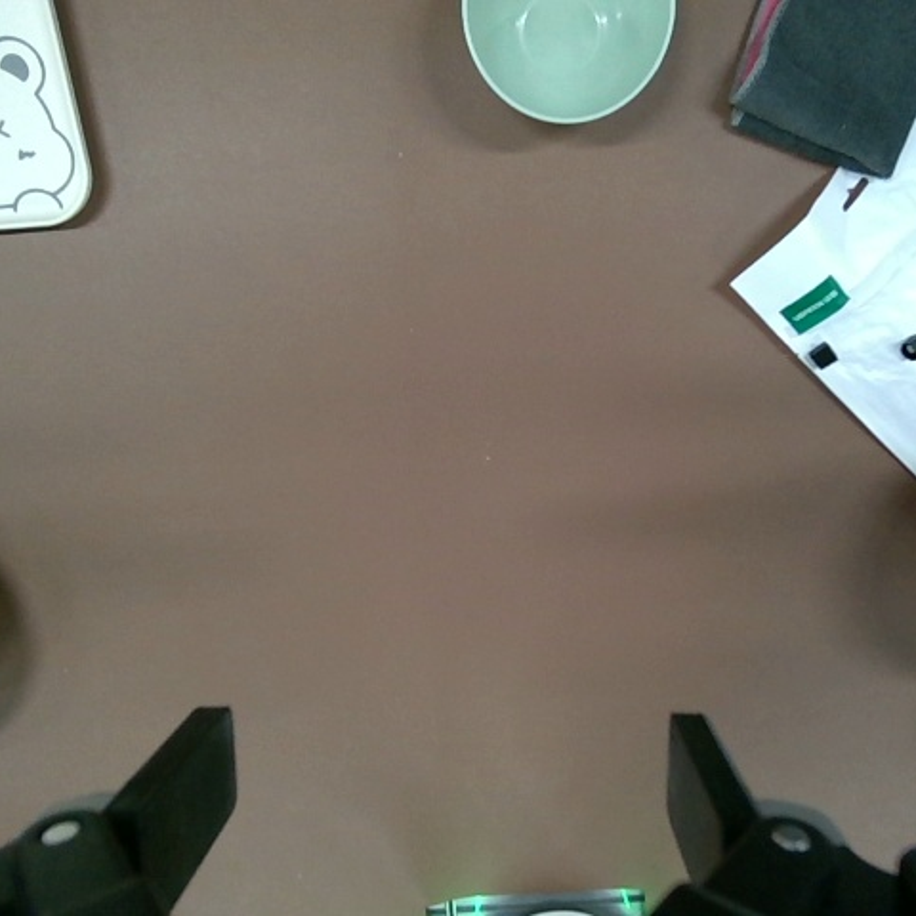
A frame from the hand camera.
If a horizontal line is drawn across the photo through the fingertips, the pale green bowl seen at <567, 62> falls above it.
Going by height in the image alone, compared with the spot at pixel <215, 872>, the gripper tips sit higher.
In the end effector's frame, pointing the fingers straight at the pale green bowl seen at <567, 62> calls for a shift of 5 cm to the right and 27 cm up.
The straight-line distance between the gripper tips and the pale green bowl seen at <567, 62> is 43 cm.
